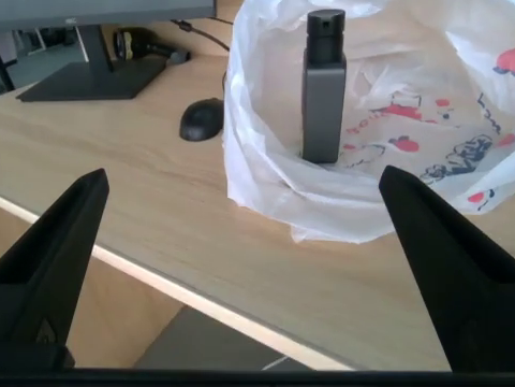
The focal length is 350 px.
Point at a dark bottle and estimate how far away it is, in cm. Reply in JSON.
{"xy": [324, 91], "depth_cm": 31.5}
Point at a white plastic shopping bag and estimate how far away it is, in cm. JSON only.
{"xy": [415, 140], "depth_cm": 37.3}
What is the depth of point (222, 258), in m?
0.268
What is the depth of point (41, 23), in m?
0.619
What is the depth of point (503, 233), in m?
0.260
